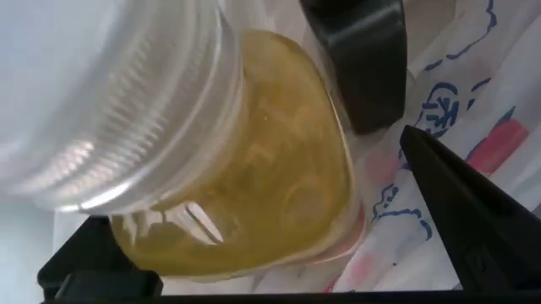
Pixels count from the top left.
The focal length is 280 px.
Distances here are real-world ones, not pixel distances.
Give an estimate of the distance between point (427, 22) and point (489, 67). About 6.7 cm.
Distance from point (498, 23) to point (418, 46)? About 4.4 cm.
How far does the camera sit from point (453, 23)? About 18.4 cm.
